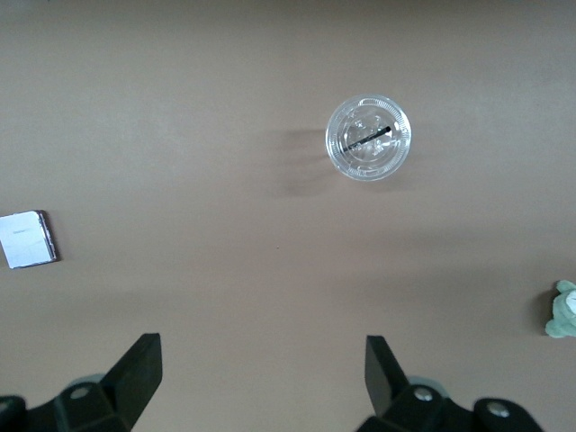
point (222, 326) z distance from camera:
58.5 centimetres
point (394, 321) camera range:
57.9 centimetres
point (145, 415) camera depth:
61.3 centimetres
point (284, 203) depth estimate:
55.3 centimetres
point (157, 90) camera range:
53.2 centimetres
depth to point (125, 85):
53.2 centimetres
